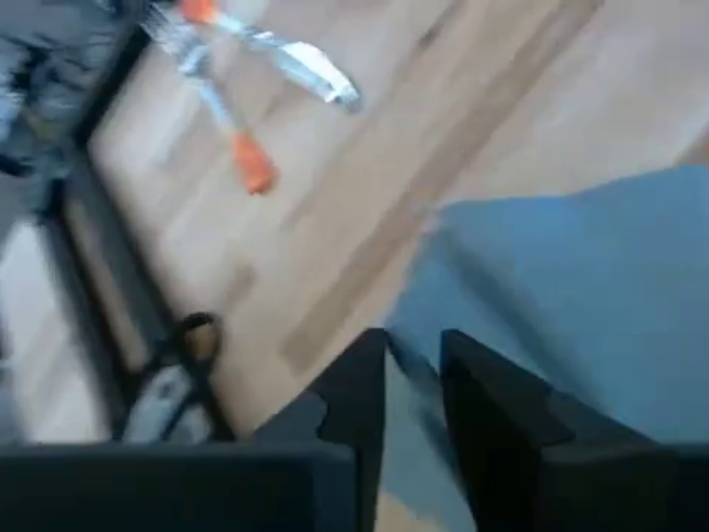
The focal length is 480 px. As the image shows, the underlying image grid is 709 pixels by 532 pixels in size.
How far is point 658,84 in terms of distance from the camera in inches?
7.13

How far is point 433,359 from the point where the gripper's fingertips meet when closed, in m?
0.103

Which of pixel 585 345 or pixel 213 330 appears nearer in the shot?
pixel 585 345

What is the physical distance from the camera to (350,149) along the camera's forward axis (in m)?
0.268

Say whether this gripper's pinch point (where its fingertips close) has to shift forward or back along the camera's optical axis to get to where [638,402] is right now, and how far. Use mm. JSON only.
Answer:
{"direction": "forward", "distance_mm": 49}

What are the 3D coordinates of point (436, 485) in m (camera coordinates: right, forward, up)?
(0.035, 0.198, -0.092)

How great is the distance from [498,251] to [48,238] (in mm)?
433

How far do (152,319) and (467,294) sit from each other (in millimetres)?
221

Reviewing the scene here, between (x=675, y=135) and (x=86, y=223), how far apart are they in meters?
0.439

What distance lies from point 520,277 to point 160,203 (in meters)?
0.288

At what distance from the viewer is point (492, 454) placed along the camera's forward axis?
73 mm

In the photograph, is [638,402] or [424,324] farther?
[424,324]

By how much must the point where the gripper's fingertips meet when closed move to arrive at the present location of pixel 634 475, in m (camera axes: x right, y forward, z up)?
(0.010, -0.068, 0.002)

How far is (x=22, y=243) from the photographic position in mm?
502

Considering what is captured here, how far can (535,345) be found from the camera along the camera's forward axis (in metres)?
0.181

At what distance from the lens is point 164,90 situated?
41.1cm

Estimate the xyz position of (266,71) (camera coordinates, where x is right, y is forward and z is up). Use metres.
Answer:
(-0.060, 0.330, 0.132)

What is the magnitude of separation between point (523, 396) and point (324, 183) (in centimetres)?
21.8

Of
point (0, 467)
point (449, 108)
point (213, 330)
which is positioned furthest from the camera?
point (213, 330)

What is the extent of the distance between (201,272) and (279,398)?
0.110 m

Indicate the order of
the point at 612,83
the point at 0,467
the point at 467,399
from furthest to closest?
the point at 612,83 > the point at 467,399 > the point at 0,467

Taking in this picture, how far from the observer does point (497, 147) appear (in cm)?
21.6

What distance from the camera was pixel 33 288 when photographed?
0.464m

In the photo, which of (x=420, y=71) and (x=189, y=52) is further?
(x=189, y=52)

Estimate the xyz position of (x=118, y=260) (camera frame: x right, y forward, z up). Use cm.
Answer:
(-17.8, 37.0, 0.4)

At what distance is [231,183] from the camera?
0.325 m

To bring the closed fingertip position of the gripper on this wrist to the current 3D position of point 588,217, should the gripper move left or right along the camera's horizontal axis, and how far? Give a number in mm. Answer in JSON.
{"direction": "right", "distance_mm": 76}
